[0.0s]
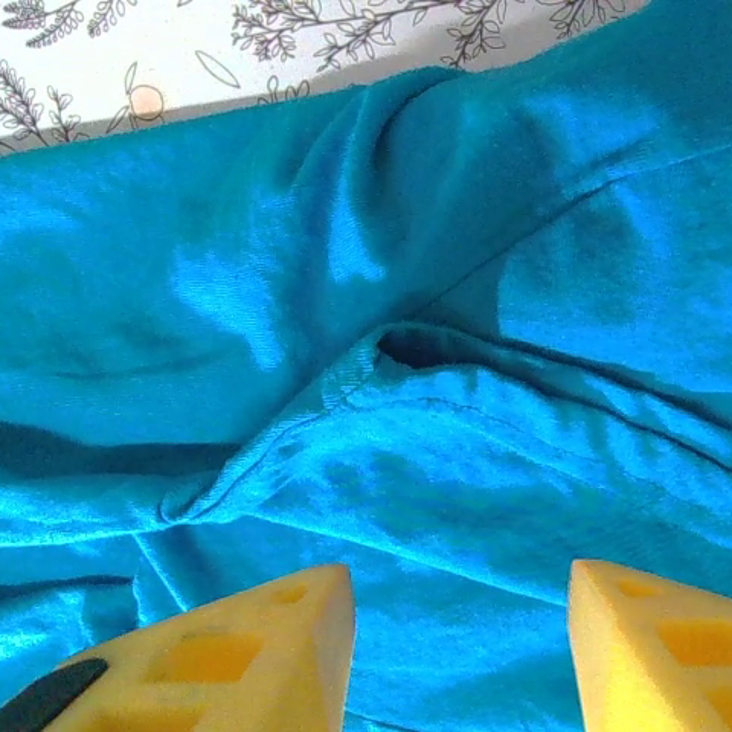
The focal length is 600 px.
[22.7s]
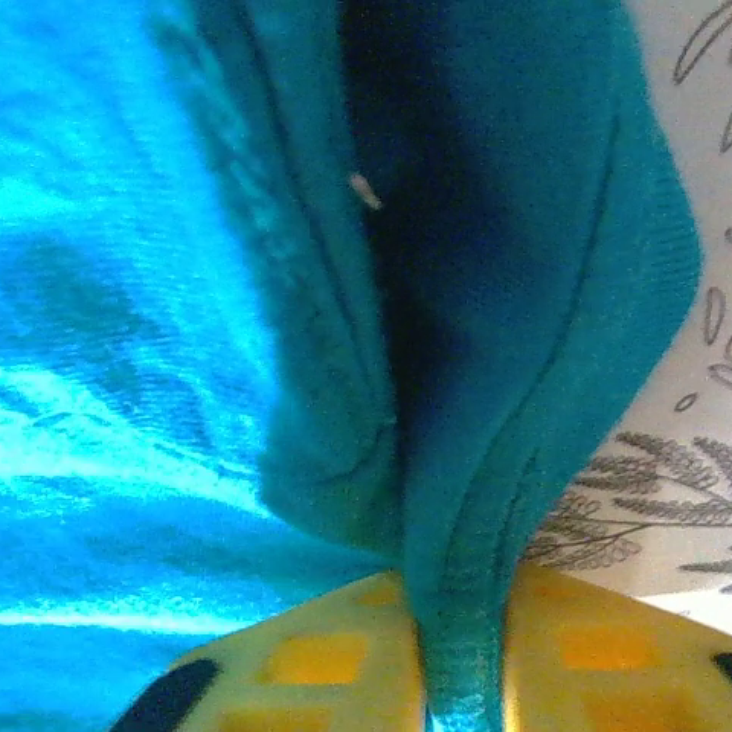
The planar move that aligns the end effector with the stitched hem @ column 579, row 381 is 0.01 meters to the right and 0.04 meters up.
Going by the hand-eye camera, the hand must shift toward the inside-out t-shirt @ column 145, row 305 up.
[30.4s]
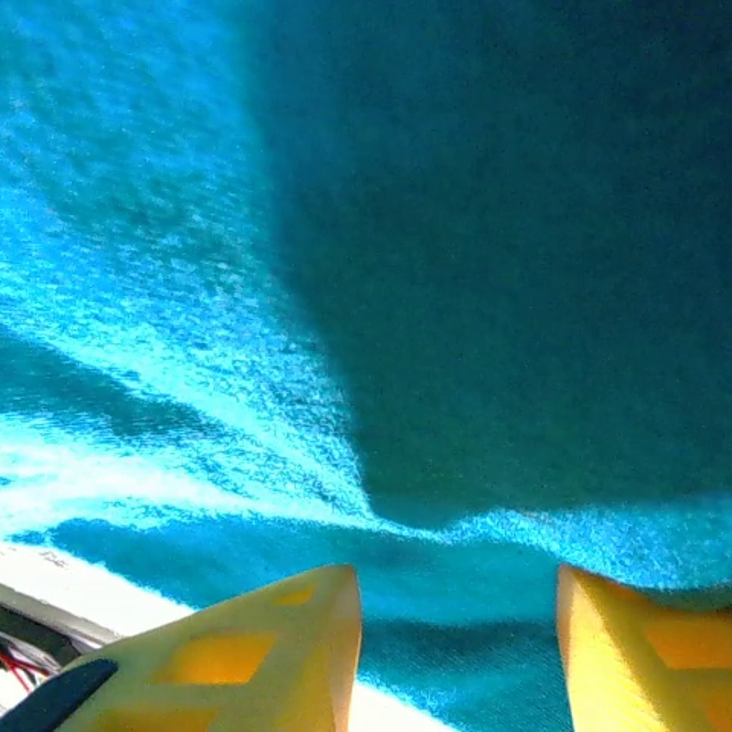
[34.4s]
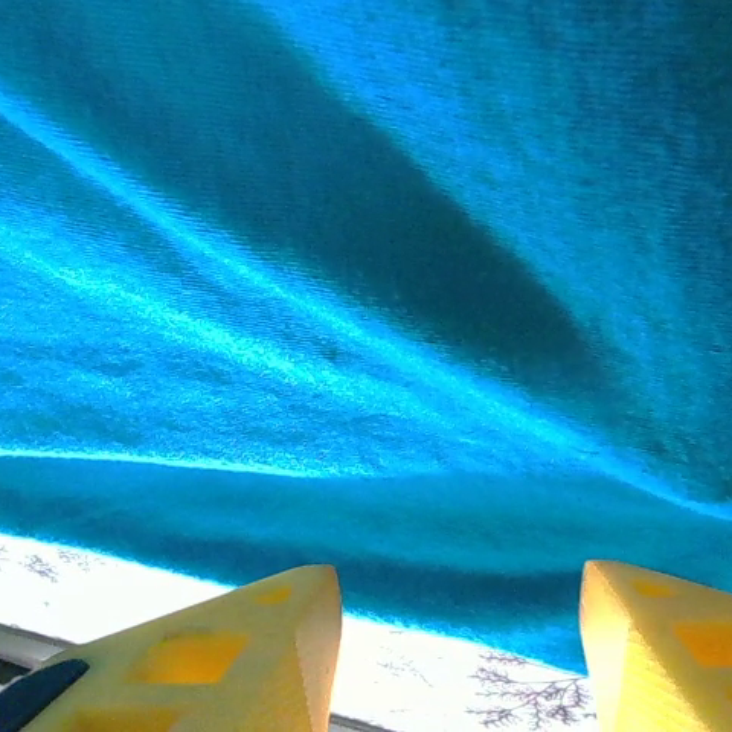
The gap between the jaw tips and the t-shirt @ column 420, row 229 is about 0.06 meters.
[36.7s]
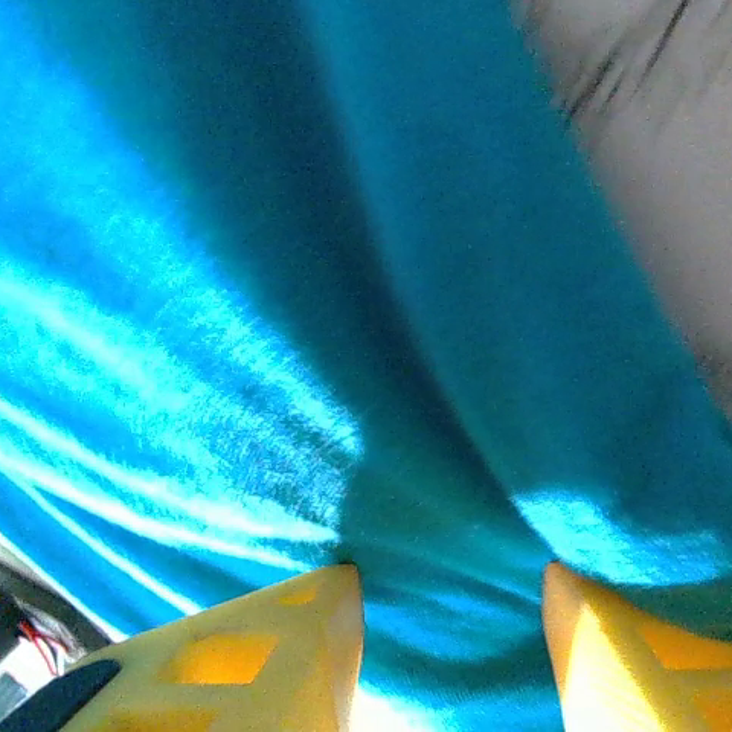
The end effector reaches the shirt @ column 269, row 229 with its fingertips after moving 0.02 meters to the left, 0.06 meters up and 0.00 meters forward.
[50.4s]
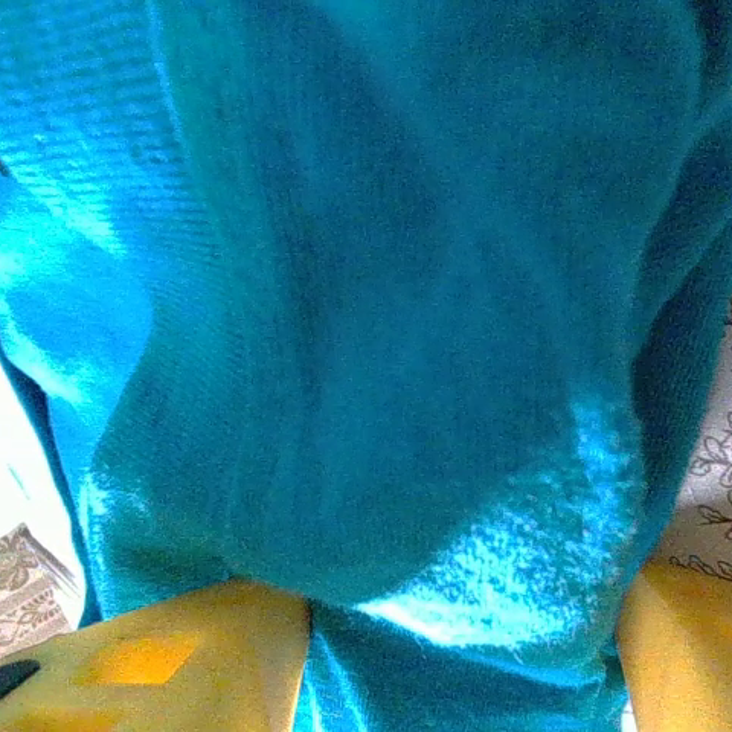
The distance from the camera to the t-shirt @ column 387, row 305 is 0.07 meters.
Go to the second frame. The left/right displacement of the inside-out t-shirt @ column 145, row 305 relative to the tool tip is 0.04 meters to the left.
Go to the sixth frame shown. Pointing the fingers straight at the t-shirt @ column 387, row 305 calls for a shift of 0.01 meters to the left and 0.05 meters up.
